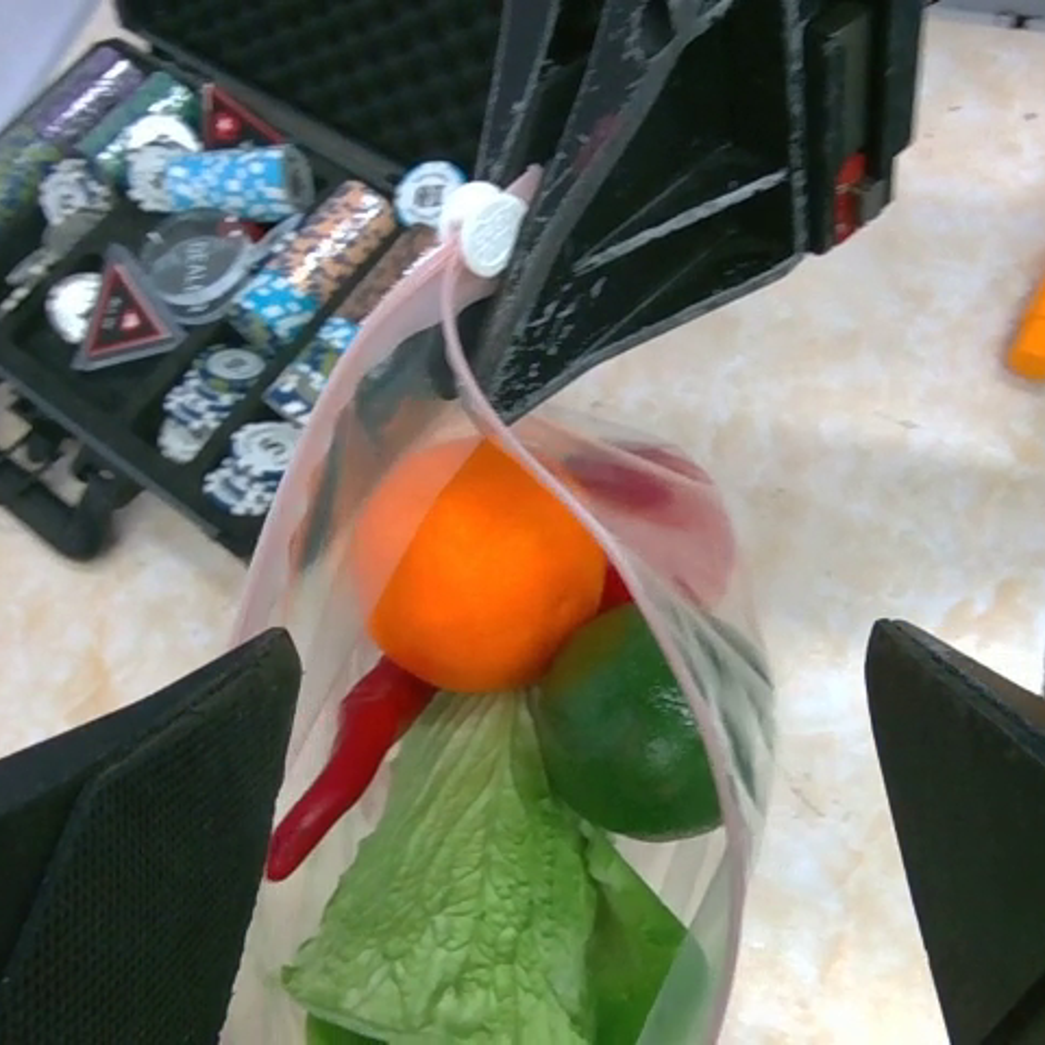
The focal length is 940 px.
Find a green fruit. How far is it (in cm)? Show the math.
Pixel: (615, 723)
Endpoints: (579, 632), (653, 839)
Span in the image = √((653 − 579)² + (839 − 632)²) = 220 px
Actual span ≈ 5.5 cm
Distance from the camera = focal length × actual span ÷ span in the image = 940 × 5.5 ÷ 220 = 23.5 cm
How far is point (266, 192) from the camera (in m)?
0.503
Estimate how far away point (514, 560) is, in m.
0.237
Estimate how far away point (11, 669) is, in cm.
49.7
